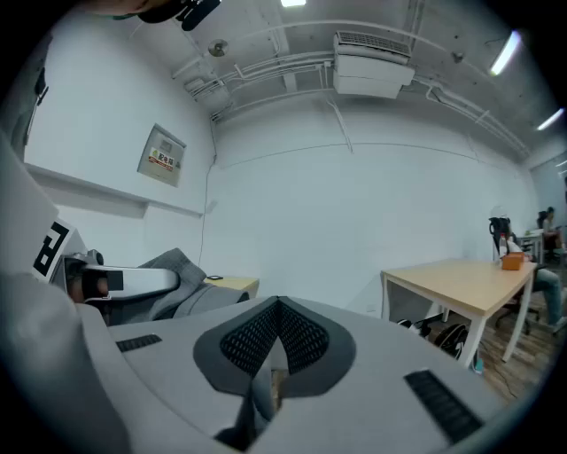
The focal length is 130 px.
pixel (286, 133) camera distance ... 137cm
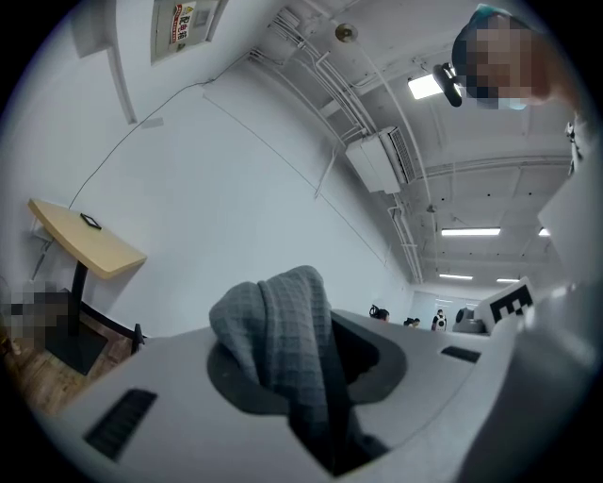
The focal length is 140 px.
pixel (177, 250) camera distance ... 81cm
